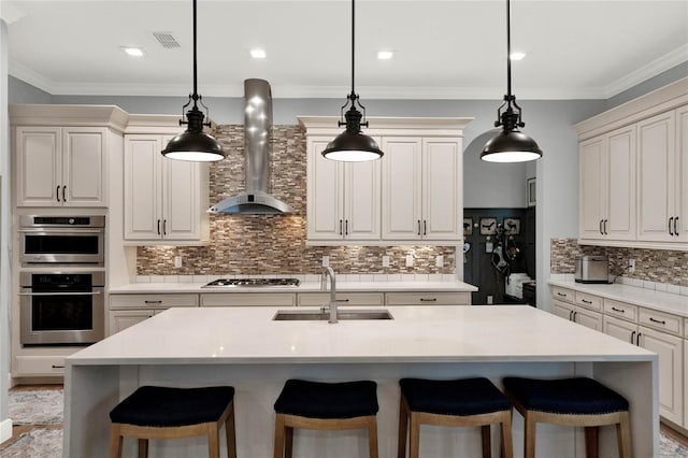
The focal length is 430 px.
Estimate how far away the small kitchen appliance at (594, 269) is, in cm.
418.4
